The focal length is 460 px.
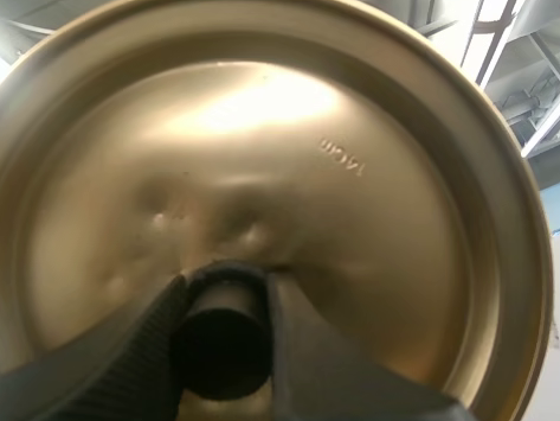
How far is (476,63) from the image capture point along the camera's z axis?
2.288 meters

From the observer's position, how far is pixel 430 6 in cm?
197.4

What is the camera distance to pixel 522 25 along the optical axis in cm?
233.1

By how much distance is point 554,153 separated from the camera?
17.470 ft

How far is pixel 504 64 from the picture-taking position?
4.041 m

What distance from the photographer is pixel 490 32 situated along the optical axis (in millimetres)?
2038

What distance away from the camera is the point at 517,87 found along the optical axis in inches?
173.77

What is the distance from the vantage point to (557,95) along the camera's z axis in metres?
4.428

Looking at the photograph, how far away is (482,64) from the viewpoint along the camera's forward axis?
2303mm
